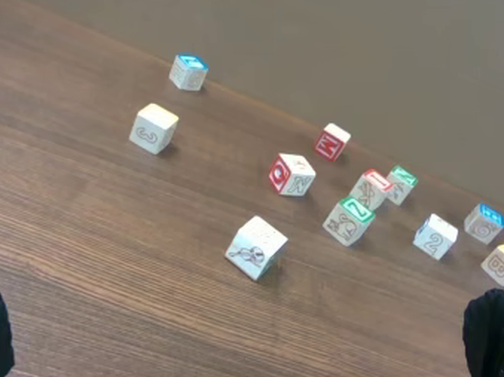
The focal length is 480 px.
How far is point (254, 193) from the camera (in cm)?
44.6
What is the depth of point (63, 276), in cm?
28.8
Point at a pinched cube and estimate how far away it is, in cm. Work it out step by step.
Location: (293, 172)
Edges: (269, 175), (314, 175)
Span in the image = 314 - 269 = 45 px
Real span ~ 4.3 cm
Distance = focal length * real span / span in the image = 480 * 4.3 / 45 = 45.9 cm
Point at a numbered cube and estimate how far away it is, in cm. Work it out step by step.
Location: (256, 247)
Edges: (240, 267), (271, 227)
Span in the image = sqrt((271 - 240)**2 + (267 - 227)**2) = 51 px
Real span ~ 3.7 cm
Distance = focal length * real span / span in the image = 480 * 3.7 / 51 = 34.8 cm
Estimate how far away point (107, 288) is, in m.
0.294
